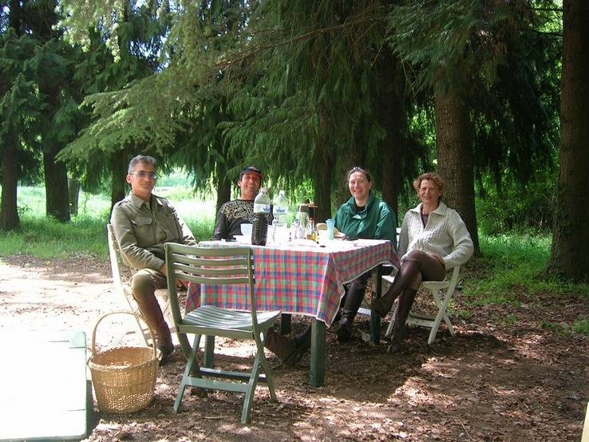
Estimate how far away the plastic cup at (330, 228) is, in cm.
478.1
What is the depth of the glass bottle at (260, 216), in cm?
425.0
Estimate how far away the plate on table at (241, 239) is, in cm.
452.5
